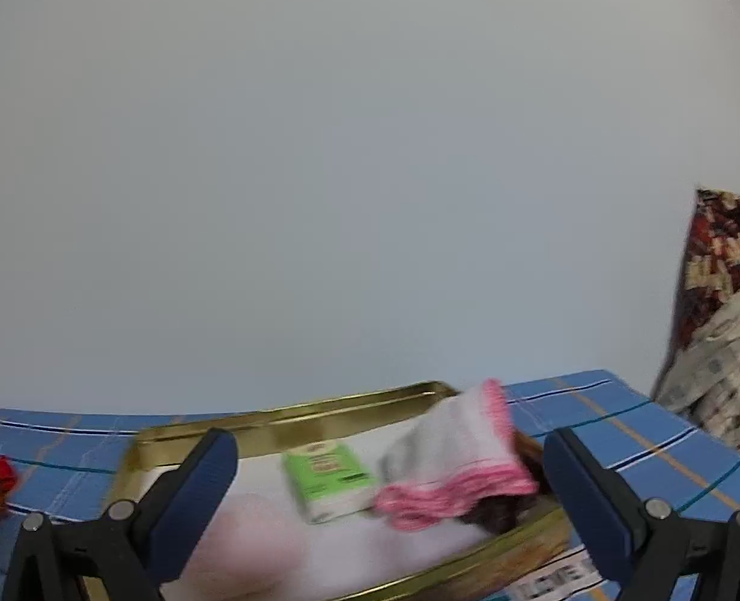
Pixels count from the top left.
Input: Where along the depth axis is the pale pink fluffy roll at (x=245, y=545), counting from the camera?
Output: 15.0 cm
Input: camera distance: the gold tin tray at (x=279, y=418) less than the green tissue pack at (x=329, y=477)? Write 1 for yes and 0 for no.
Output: 0
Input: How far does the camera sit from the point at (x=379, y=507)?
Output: 19.9 cm
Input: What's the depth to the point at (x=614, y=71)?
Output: 36.5 cm
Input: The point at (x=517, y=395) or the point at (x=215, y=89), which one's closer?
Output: the point at (x=215, y=89)
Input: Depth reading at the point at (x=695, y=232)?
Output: 43.1 cm
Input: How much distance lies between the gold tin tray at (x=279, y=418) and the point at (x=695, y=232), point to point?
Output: 67.6 cm
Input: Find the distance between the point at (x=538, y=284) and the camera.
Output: 41.2 cm
